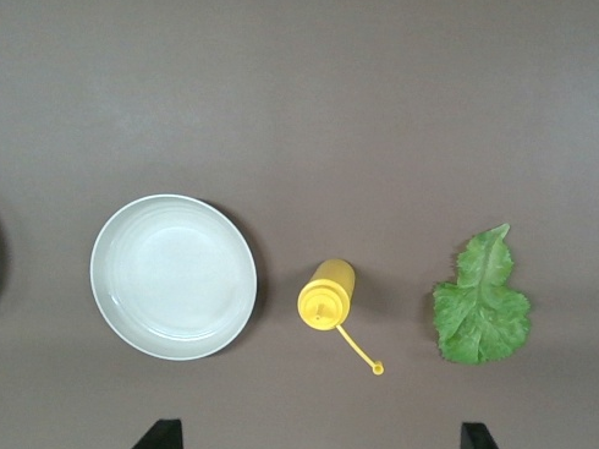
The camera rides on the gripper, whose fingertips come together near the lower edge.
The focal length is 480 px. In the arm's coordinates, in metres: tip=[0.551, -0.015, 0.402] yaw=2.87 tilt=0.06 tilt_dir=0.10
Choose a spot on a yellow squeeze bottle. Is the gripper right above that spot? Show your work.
Yellow squeeze bottle: pixel (327, 294)
Where the gripper would land: (363, 265)
Gap right in the picture ≈ -0.027 m
Gap up in the picture ≈ -0.003 m
Picture right, in the arm's axes = (cos(yaw), sin(yaw)) = (cos(2.87), sin(2.87)) = (-0.963, 0.268)
Picture up, in the arm's axes = (-sin(yaw), cos(yaw)) = (-0.268, -0.963)
Move = gap right × picture right + gap up × picture up = -0.027 × (-0.963, 0.268) + (-0.003) × (-0.268, -0.963) = (0.027, -0.004) m
New position = tip + move = (0.551, -0.015) + (0.027, -0.004) = (0.578, -0.019) m
Length of the move = √(0.027² + (-0.004)²) = 0.027 m
Lined up (within 0.02 m)? 0.027 ≥ 0.02, so no
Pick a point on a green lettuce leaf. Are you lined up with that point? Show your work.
Green lettuce leaf: pixel (482, 302)
Where the gripper would land: (363, 265)
Gap right in the picture ≈ 0.138 m
Gap up in the picture ≈ -0.040 m
Picture right, in the arm's axes = (cos(yaw), sin(yaw)) = (cos(2.87), sin(2.87)) = (-0.963, 0.268)
Picture up, in the arm's axes = (-sin(yaw), cos(yaw)) = (-0.268, -0.963)
Move = gap right × picture right + gap up × picture up = 0.138 × (-0.963, 0.268) + (-0.040) × (-0.268, -0.963) = (-0.122, 0.076) m
New position = tip + move = (0.551, -0.015) + (-0.122, 0.076) = (0.429, 0.061) m
Length of the move = √((-0.122)² + 0.076²) = 0.144 m
Lined up (within 0.02 m)? 0.144 ≥ 0.02, so no
